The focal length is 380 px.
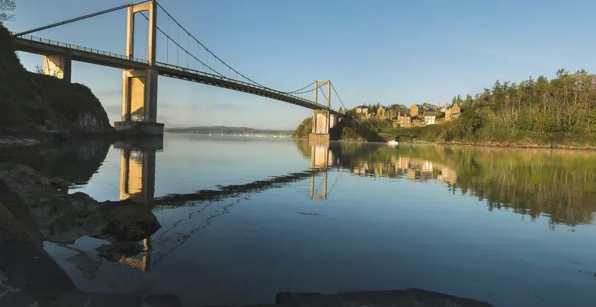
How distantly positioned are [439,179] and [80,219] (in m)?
22.4

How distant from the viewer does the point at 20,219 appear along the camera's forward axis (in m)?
6.86

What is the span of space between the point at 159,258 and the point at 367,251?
4858 mm

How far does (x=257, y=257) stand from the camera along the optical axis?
338 inches

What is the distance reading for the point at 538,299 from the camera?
6.96 meters

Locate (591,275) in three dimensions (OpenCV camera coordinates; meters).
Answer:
(6.27, 2.60, 8.37)

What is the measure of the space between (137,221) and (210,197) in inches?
258

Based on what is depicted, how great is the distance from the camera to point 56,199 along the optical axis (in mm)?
10734

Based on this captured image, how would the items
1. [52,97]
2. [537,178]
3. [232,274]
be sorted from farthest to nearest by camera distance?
[52,97]
[537,178]
[232,274]

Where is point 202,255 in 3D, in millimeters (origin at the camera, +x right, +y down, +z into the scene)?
(-2147, 2275, 8500)

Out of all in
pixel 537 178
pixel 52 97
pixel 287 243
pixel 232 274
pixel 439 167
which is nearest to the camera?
pixel 232 274

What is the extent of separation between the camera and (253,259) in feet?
27.8

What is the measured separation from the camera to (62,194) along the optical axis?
11545mm

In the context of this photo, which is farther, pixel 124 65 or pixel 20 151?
pixel 124 65

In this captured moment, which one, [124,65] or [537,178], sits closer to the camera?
[537,178]

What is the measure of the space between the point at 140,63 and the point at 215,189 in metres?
64.8

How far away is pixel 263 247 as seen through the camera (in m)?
9.46

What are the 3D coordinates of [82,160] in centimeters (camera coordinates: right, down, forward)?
(-1663, 54, 2880)

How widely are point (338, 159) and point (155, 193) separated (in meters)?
29.5

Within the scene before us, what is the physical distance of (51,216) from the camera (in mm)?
9819

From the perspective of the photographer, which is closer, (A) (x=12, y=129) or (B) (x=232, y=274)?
(B) (x=232, y=274)

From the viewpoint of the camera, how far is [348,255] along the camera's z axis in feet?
29.7

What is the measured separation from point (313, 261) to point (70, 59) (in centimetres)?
7688
